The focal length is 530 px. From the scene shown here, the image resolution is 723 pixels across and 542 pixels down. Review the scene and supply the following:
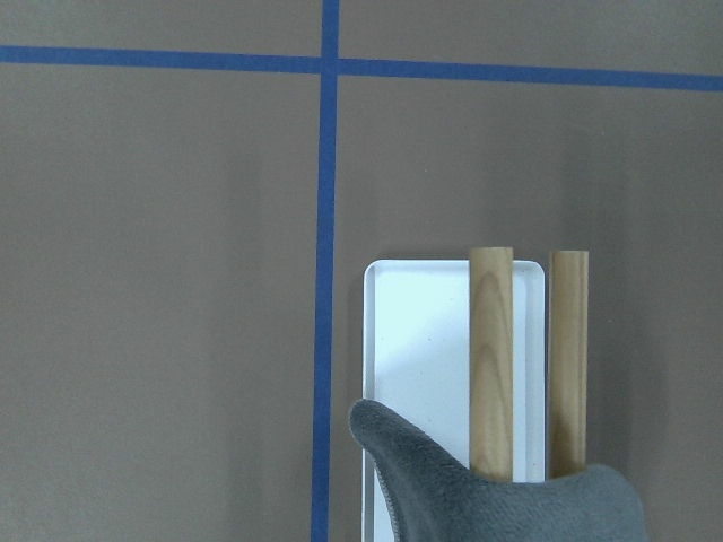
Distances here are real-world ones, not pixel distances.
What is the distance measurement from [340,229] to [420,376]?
98 millimetres

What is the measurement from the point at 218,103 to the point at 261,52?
39mm

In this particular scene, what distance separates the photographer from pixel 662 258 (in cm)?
31.7

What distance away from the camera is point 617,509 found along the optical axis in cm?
17.7

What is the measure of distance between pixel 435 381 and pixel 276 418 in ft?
0.311

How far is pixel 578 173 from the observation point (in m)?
0.315

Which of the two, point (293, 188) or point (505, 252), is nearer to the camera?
point (505, 252)

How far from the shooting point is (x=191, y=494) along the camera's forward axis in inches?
11.79

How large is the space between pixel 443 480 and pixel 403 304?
0.141 meters

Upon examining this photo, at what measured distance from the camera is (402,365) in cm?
30.6

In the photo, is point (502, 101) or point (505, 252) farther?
point (502, 101)

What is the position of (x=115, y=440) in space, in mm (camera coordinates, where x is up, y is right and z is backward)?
(-95, -140, -297)

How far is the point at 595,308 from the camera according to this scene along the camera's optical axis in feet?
1.031

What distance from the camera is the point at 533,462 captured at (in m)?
0.310

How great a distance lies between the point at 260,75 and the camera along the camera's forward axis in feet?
1.001

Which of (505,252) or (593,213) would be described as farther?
(593,213)

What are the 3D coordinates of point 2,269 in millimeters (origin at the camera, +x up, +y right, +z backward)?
(3, -203, -295)

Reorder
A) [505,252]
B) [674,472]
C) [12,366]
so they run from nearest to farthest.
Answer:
[505,252]
[12,366]
[674,472]

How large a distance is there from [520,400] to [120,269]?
244mm

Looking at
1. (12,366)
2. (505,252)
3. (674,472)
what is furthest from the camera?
(674,472)

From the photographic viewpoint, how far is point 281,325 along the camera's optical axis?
0.304m

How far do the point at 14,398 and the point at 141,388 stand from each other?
7.1cm

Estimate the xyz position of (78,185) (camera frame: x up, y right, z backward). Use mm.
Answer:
(50, -161, -298)
